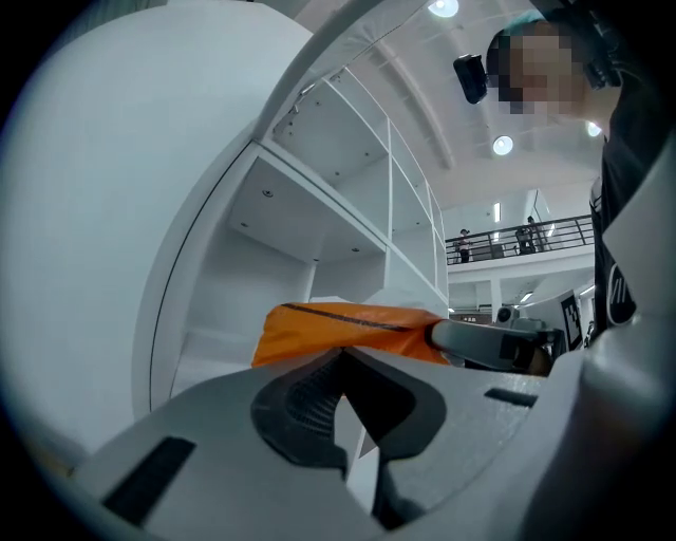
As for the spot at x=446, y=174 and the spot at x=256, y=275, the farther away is the spot at x=446, y=174.
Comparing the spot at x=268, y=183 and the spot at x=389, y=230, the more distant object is the spot at x=389, y=230.
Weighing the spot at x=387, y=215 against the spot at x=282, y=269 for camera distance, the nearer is the spot at x=387, y=215.
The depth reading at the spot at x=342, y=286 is 34.6 centimetres.
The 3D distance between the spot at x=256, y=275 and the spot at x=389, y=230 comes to 31.1 centimetres.
